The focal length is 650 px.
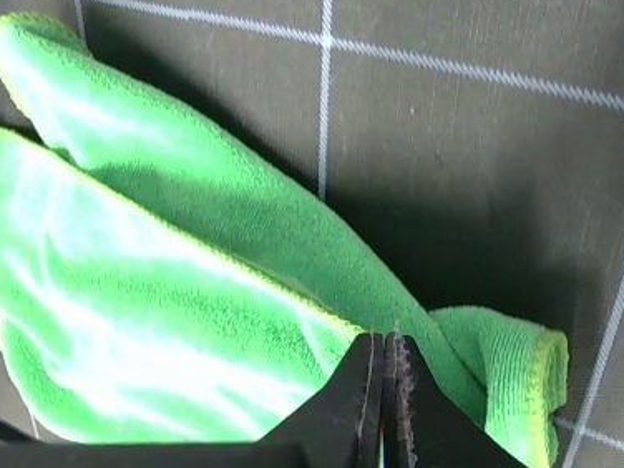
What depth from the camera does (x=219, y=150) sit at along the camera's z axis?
0.740 ft

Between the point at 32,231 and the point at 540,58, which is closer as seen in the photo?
the point at 540,58

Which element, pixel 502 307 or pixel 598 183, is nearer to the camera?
pixel 598 183

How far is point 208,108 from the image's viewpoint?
242 mm

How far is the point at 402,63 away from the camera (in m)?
0.19

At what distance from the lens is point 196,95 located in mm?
242

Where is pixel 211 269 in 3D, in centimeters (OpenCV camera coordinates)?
(-3.4, 1.3, 23.1)

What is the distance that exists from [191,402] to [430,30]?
0.577ft

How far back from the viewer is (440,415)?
9.1 centimetres

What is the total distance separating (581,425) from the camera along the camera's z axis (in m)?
0.21

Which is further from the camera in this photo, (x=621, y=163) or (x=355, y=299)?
(x=355, y=299)

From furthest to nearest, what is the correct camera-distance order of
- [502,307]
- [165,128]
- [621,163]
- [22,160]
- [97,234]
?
[22,160], [97,234], [165,128], [502,307], [621,163]

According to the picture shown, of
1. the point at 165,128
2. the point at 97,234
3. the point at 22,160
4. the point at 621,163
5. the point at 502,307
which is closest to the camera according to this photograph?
the point at 621,163

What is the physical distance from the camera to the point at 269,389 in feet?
0.74

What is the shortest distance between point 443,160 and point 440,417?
0.388 ft

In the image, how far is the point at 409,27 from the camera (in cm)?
18.6

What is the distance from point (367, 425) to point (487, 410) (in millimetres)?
98

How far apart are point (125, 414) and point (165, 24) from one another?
7.22 inches

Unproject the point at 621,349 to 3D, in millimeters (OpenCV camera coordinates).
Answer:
(94, 35, 187)

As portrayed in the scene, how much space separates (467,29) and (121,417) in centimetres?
24.6

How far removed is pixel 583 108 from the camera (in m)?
0.17

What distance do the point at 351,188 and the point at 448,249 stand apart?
1.54 inches

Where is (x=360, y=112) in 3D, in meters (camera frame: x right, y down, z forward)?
(0.016, -0.038, 0.206)
